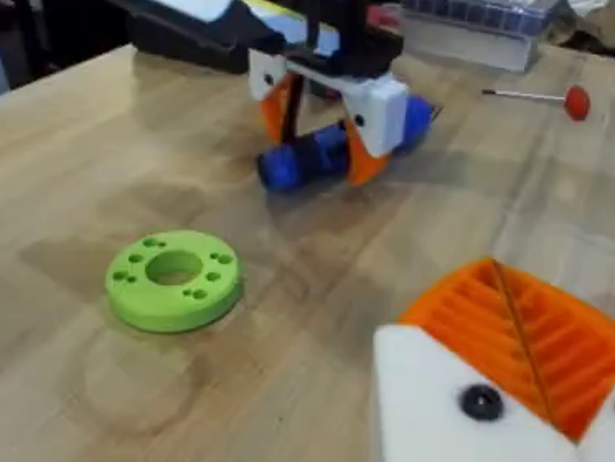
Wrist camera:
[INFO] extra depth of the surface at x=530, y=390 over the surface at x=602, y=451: 2.3 cm
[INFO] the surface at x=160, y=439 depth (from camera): 32.6 cm
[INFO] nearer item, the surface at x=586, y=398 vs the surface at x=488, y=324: The surface at x=586, y=398
